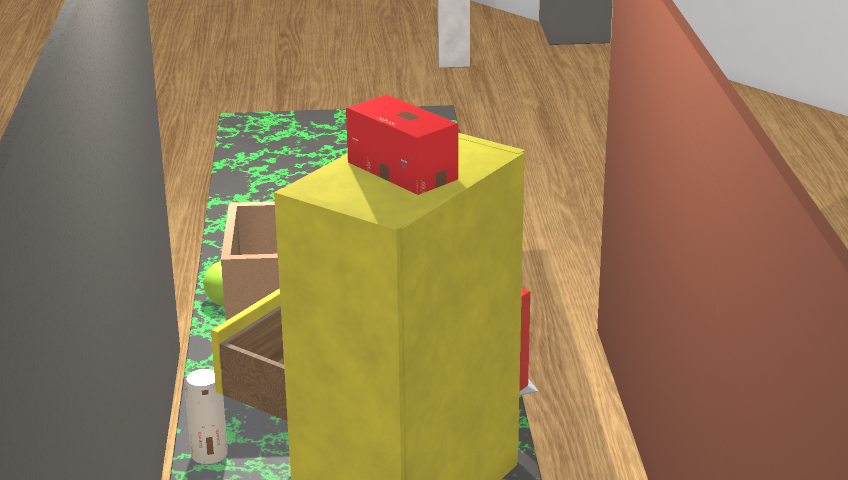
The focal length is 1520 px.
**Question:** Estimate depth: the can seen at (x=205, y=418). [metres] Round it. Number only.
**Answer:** 2.1

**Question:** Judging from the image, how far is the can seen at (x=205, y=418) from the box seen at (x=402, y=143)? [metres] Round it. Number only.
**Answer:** 0.6

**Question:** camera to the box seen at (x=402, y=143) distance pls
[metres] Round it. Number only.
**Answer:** 1.8

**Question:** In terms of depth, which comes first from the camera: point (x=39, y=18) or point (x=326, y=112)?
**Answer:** point (x=326, y=112)

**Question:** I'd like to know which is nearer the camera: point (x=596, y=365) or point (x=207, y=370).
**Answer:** point (x=207, y=370)

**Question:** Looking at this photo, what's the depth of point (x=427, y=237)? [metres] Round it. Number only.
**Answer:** 1.8

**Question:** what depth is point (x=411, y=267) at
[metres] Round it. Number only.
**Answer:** 1.8

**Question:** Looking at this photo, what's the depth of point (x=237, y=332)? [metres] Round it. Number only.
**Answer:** 2.1

